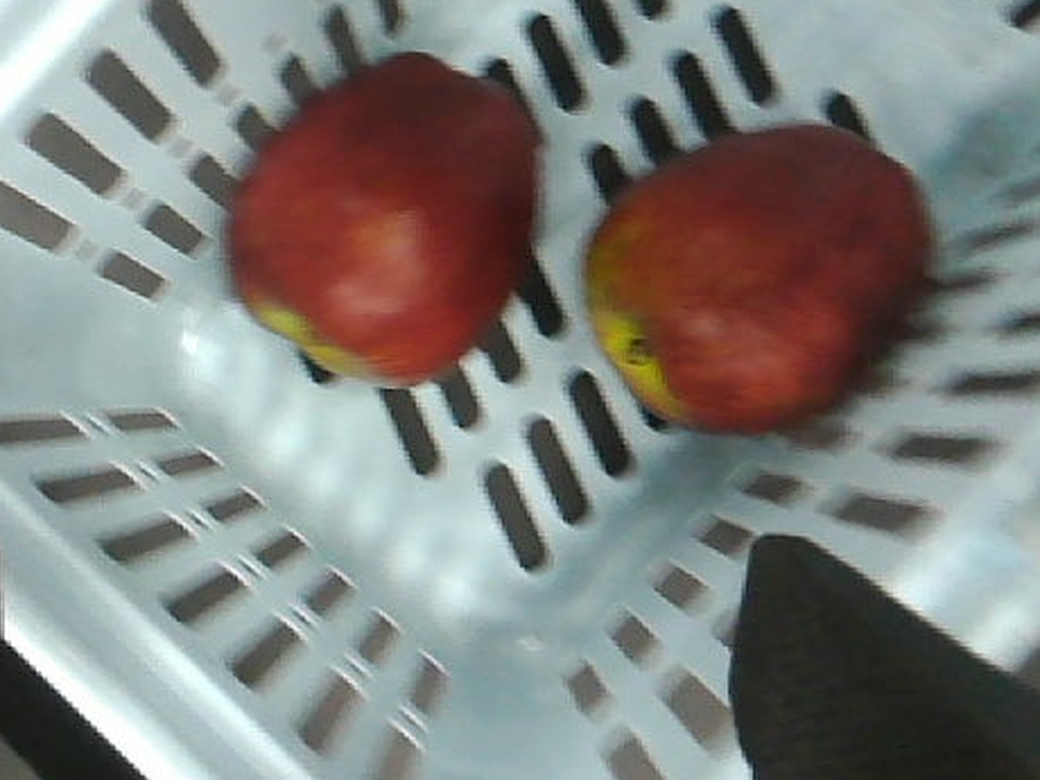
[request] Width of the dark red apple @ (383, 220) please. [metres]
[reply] 0.068
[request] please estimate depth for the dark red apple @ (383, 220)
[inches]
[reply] 10.2
